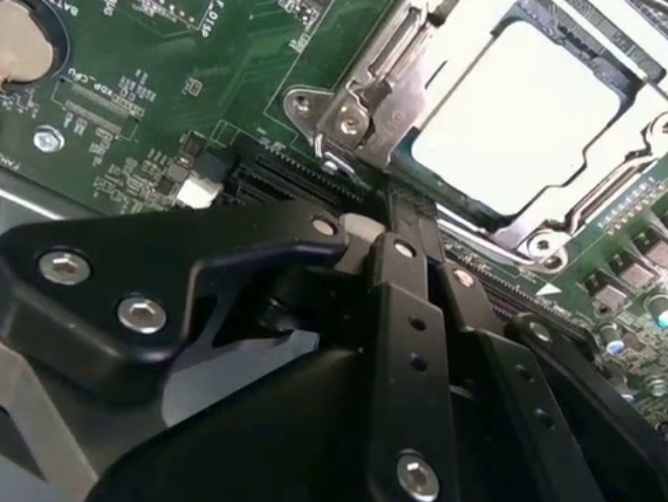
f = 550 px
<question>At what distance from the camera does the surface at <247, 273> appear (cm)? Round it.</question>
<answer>roughly 10 cm</answer>
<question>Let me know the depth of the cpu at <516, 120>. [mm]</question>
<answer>roughly 137 mm</answer>
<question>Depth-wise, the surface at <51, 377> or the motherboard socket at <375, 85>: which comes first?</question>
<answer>the surface at <51, 377></answer>
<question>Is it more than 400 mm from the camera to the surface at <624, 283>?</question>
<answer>no</answer>
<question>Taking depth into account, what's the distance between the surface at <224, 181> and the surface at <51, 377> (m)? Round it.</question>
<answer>roughly 0.08 m</answer>
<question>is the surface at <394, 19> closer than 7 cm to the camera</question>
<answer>no</answer>
